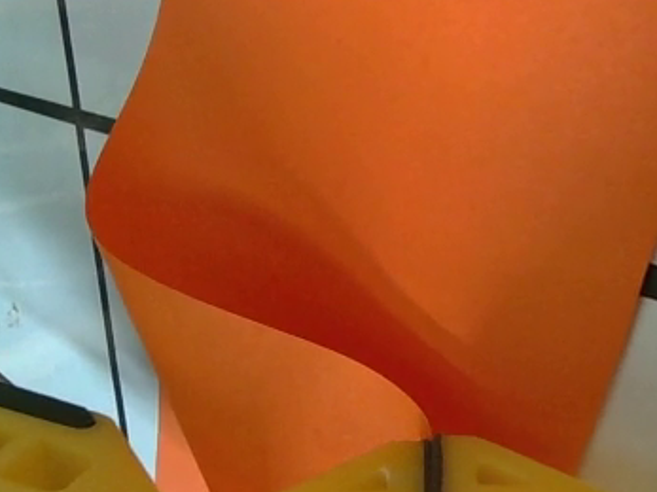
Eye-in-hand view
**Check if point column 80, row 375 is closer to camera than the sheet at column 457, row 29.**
nope

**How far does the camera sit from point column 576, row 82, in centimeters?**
About 7.6 centimeters.

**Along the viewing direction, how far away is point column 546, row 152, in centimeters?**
Approximately 8.2 centimeters.

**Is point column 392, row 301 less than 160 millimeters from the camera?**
yep

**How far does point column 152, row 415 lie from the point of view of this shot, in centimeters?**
Looks like 18.2 centimeters.

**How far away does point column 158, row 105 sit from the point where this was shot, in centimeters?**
13.9 centimeters, roughly.

